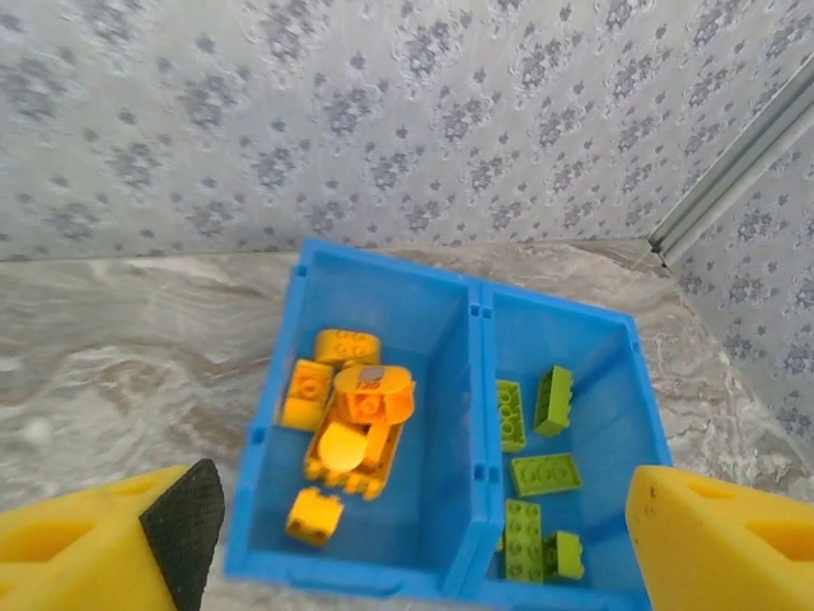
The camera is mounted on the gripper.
### Please say if the bin @ 342,568 is on the left or right of the tool.
Left

### I'm the arm. In my wrist camera, how far is the bin @ 342,568 above or below where I'm pointing?
Down by 21.9 centimeters

### Along the tool's pointing axis, how far past the tip is the bin @ 342,568?
14.7 centimeters

